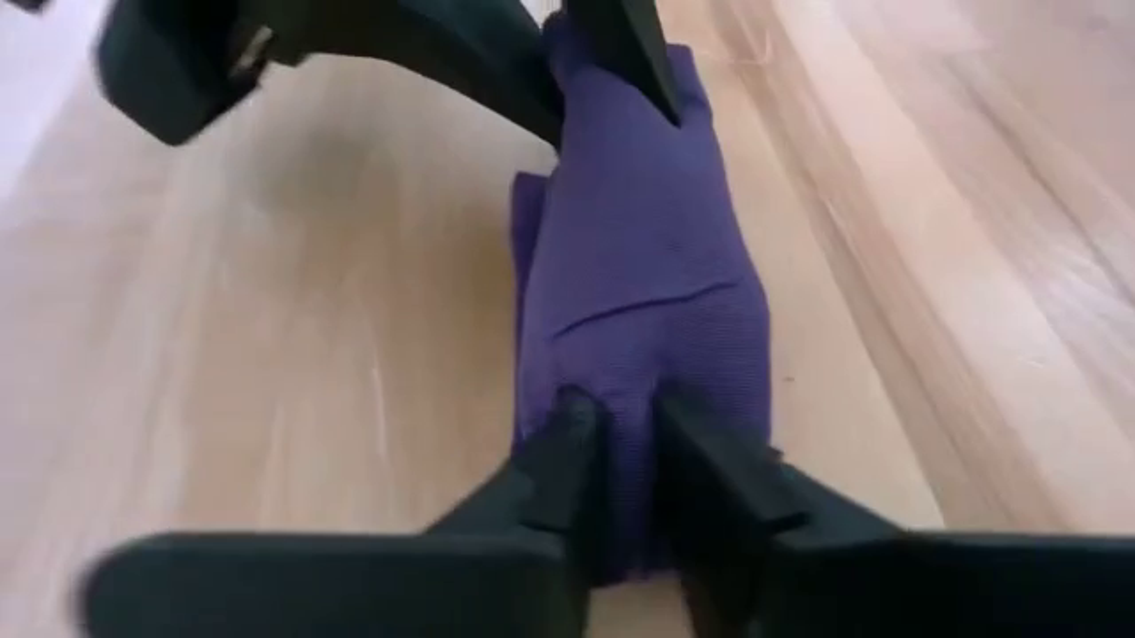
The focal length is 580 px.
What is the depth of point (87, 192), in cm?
17.9
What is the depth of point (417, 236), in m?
0.164
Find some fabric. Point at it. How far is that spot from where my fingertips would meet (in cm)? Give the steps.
Where the fingertips would meet: at (625, 424), depth ≈ 11.0 cm
Fabric: at (641, 295), depth ≈ 10.3 cm
Forward = object depth - fingertip depth = 10.3 - 11.0 = -0.7 cm
Right of the fingertips ≈ 0.2 cm
Down from the fingertips ≈ -2.4 cm
Total distance = sqrt(forward^2 + right^2 + down^2) = sqrt((-0.7)^2 + 0.2^2 + (-2.4)^2) = 2.5 cm
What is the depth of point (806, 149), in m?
0.179
